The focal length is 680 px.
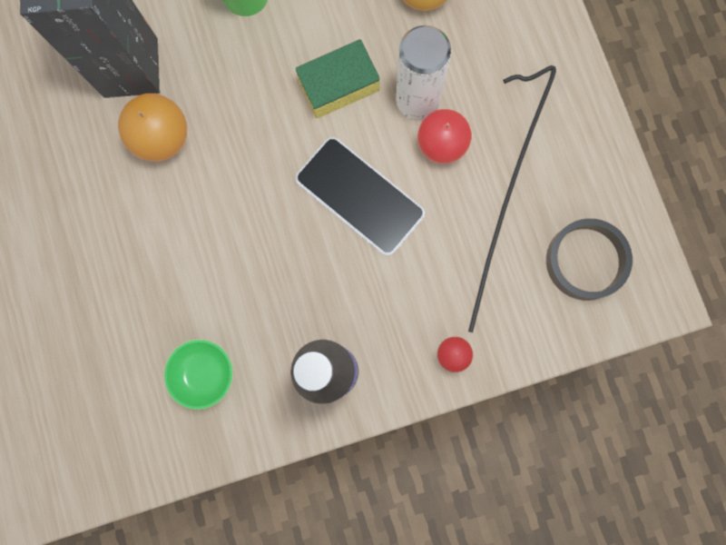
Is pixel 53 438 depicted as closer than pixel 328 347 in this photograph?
No

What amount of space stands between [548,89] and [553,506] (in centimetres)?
101.6

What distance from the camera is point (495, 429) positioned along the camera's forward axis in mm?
1513

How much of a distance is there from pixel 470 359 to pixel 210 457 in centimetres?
31.1

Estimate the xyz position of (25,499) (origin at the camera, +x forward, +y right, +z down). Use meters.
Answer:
(0.760, -0.378, 0.254)

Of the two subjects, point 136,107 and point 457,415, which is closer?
point 136,107

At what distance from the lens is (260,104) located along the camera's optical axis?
0.820 metres

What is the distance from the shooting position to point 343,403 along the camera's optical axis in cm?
76.6

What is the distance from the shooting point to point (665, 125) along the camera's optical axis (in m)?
1.605

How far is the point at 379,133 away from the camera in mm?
811

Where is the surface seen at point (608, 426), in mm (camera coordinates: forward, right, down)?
(1508, 546, 342)

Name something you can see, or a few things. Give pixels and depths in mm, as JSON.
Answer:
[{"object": "ball", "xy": [455, 354], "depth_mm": 732}, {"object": "box", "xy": [101, 42], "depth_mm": 693}, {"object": "can", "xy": [422, 71], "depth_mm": 682}]

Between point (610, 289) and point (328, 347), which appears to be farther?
point (610, 289)

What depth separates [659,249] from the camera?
30.82 inches

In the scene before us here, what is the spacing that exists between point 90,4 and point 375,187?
1.139 ft

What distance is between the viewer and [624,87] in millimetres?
1621

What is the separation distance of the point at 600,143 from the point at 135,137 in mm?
535

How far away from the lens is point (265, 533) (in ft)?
4.898
